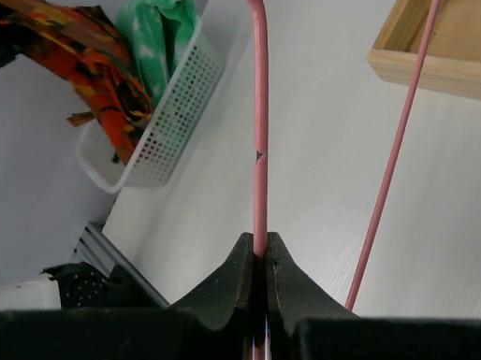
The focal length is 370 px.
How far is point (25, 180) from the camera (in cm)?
77.0
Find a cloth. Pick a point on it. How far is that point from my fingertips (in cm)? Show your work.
Where the fingertips would meet: at (261, 240), depth ≈ 14.9 cm
Cloth: at (156, 21), depth ≈ 61.5 cm
Forward = object depth - fingertip depth = 61.5 - 14.9 = 46.6 cm
Right of the fingertips ≈ -18.8 cm
Down from the fingertips ≈ -30.6 cm
Straight-line distance = √(forward² + right² + down²) = √(46.6² + (-18.8)² + (-30.6)²) = 58.8 cm
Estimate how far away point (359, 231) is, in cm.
43.2
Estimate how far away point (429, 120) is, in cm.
42.0
